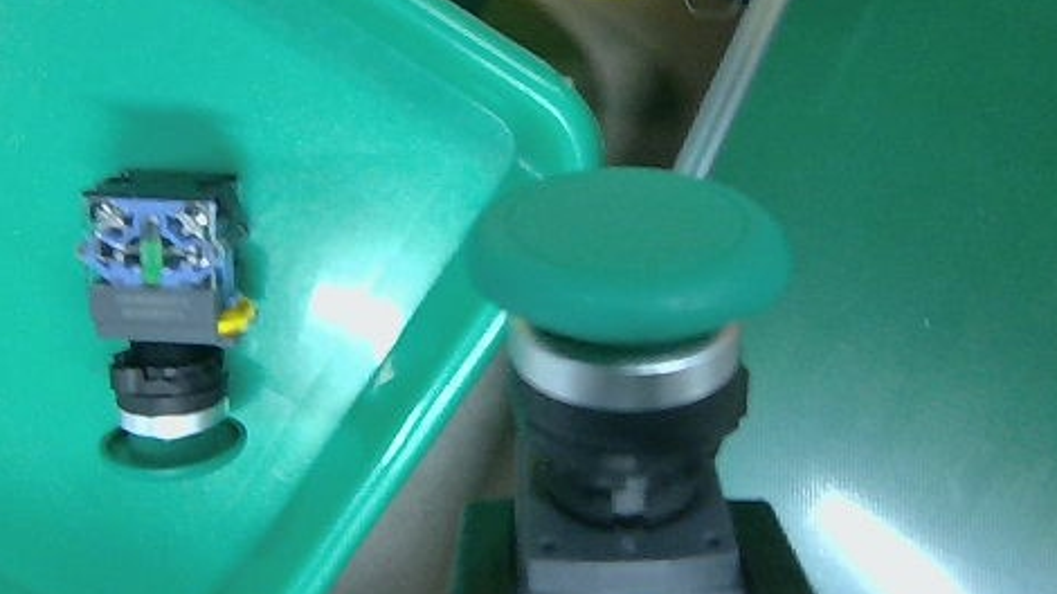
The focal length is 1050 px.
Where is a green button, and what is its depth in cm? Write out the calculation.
Pixel: (617, 255)
Edges: (468, 256), (788, 256)
Span in pixels = 788 - 468 = 320 px
True span ~ 4.1 cm
Distance = focal length * true span / span in pixels = 1050 * 4.1 / 320 = 13.5 cm
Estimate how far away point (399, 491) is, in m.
0.293
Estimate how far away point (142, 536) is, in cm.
32.1
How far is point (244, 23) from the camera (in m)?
0.278
